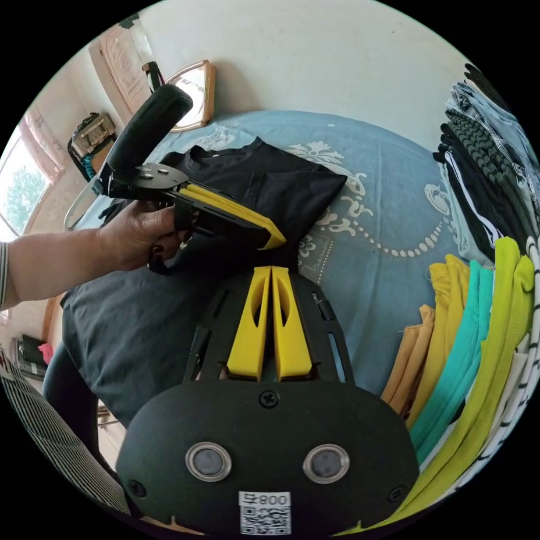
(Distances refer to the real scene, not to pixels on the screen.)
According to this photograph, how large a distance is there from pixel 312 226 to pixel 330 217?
0.04 m

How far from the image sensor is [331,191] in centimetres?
26.4

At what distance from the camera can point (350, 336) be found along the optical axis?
0.18 meters

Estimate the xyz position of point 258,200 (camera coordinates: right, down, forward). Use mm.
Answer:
(-21, -128, 285)

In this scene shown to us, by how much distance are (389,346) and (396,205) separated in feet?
0.85

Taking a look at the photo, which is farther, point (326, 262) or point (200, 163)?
point (200, 163)

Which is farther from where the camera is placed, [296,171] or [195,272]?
[296,171]

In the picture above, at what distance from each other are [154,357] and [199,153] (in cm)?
56.7

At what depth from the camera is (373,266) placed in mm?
210

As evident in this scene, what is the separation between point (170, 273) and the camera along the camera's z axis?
9.80 inches

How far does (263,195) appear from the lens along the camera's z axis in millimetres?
287

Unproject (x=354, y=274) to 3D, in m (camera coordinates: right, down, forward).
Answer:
(0.118, 0.006, 0.210)

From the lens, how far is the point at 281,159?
0.32 metres

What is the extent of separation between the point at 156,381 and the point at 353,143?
68.9cm

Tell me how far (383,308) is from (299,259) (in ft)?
0.45

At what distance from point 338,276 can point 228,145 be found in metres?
0.53

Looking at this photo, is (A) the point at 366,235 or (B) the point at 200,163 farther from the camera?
(B) the point at 200,163

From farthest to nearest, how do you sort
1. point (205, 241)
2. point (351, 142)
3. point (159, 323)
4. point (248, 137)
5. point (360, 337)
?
point (248, 137) → point (351, 142) → point (205, 241) → point (159, 323) → point (360, 337)

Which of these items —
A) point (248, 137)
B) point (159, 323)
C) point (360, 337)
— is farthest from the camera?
point (248, 137)

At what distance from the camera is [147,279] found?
0.826ft

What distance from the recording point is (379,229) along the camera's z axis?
235mm

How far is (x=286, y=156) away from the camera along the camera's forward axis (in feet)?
1.07

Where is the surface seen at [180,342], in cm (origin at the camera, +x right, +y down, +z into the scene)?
(-12.5, 10.0, 19.4)
